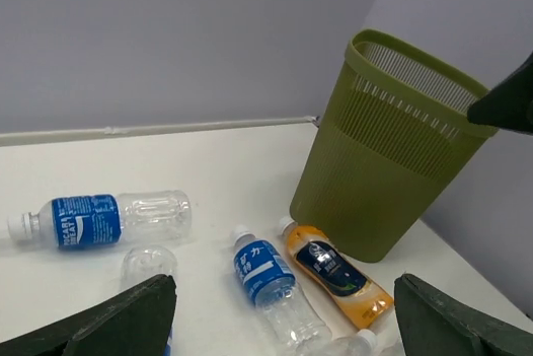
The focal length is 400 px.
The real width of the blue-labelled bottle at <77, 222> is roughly 0.061 m.
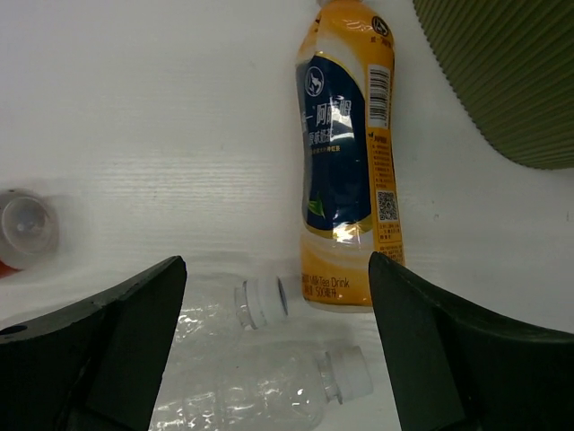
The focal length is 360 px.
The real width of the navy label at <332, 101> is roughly 0.038 m.
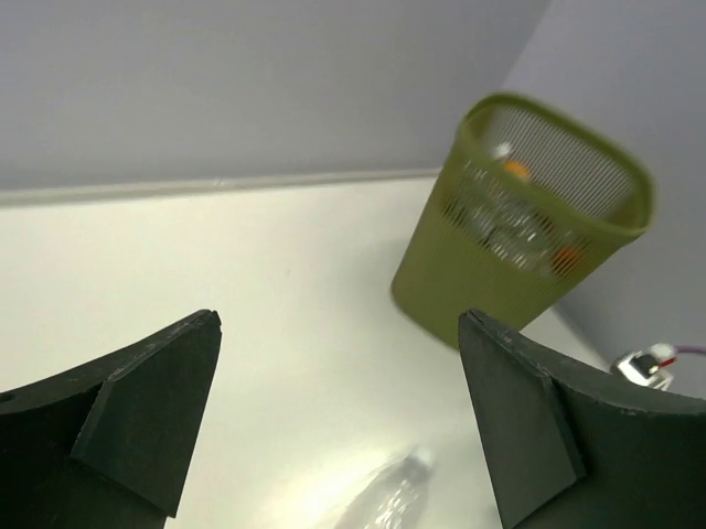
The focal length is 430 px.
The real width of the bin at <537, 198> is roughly 0.207 m.
